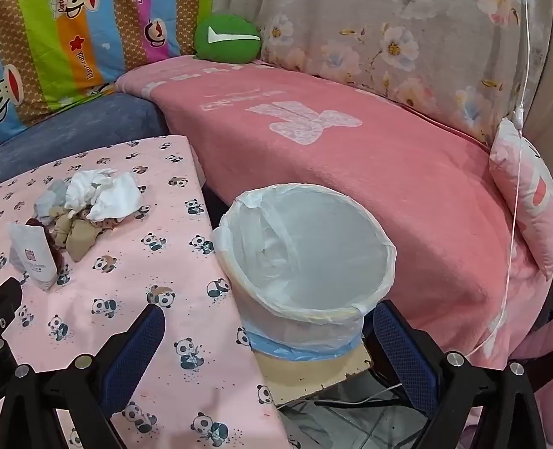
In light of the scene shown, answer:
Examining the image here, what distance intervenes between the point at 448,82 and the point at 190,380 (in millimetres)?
1054

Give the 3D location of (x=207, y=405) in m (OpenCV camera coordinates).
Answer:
(-0.064, 0.168, 0.192)

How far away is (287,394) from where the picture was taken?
1.332ft

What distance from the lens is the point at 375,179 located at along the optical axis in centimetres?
44.0

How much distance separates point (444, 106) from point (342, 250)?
0.74 m

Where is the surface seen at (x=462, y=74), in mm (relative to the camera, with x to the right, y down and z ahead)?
(641, -524, 605)

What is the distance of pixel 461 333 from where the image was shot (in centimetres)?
32.9

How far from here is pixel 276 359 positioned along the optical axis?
1.483 feet

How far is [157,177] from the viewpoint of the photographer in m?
0.43

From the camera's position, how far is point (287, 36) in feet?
3.20

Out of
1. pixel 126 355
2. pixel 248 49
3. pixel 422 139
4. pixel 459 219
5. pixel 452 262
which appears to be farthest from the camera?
pixel 248 49

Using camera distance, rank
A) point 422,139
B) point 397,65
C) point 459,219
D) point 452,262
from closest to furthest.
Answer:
1. point 452,262
2. point 459,219
3. point 422,139
4. point 397,65

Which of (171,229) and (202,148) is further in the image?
(202,148)

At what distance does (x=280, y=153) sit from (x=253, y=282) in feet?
0.88

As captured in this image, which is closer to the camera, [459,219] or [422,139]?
[459,219]

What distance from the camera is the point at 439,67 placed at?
0.65 meters

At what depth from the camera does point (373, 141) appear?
1.819 feet

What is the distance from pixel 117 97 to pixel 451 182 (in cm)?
117.8

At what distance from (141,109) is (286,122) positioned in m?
0.55

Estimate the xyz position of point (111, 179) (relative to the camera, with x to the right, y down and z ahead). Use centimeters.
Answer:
(-24.6, -7.0, 32.8)

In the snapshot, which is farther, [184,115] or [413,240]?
[184,115]

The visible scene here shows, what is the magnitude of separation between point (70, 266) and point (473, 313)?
618 millimetres

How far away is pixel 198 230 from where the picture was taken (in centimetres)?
35.3
